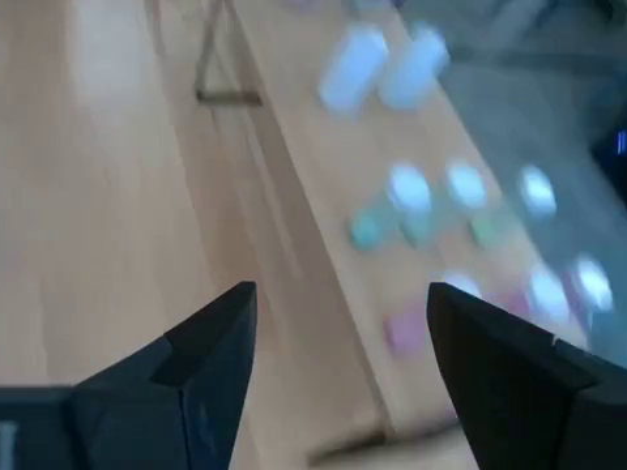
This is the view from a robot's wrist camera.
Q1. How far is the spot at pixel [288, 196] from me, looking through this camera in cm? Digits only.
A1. 47.9

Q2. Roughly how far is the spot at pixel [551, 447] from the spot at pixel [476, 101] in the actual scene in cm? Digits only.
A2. 252.8

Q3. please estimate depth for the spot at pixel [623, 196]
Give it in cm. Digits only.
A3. 242.2

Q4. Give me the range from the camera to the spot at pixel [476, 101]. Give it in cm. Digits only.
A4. 231.9

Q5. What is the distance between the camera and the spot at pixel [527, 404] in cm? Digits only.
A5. 6.9

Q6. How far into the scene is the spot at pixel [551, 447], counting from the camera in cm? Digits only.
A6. 6.3

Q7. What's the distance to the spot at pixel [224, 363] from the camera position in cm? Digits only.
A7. 7.9

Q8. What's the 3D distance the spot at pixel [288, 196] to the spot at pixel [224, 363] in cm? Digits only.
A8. 40.6

